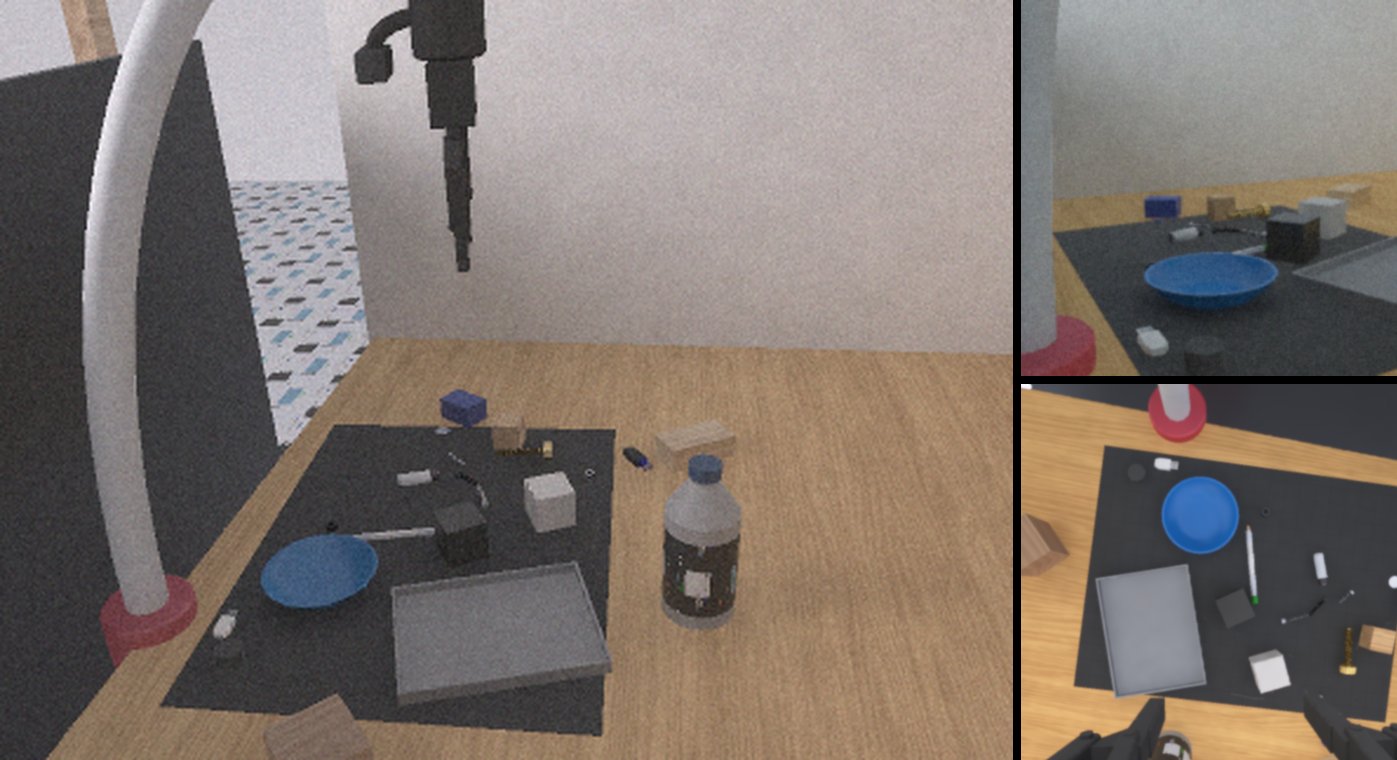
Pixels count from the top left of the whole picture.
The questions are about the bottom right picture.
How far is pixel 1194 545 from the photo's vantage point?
19.10 inches

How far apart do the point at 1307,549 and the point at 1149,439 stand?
31.1 centimetres

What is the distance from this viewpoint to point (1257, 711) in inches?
19.08

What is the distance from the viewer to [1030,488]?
19.79 inches

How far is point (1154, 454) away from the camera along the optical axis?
50.6 cm

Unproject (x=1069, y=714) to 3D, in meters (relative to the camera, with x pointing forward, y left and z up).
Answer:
(0.484, 0.222, -0.230)

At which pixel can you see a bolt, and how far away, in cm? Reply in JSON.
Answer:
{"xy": [1292, 618], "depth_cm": 48.6}

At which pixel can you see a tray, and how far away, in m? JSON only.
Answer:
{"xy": [1151, 631], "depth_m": 0.488}

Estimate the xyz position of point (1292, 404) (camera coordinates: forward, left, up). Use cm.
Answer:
(78.1, -21.1, 41.6)

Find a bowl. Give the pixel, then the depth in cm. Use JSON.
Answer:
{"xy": [1200, 514], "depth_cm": 49.7}

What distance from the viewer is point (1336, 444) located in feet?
3.021

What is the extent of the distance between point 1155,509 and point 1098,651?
24.4cm

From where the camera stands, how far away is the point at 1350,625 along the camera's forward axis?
19.36 inches

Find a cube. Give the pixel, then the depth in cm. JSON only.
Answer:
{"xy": [1269, 671], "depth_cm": 44.3}

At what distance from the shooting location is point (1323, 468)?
1.659ft

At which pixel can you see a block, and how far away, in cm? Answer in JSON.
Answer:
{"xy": [1235, 607], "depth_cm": 44.8}

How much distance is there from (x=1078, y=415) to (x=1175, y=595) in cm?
32.8

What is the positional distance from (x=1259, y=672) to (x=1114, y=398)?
87.1 cm

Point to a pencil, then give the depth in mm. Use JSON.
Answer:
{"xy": [1251, 565], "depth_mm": 489}

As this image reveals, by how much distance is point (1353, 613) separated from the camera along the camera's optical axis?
1.617 feet
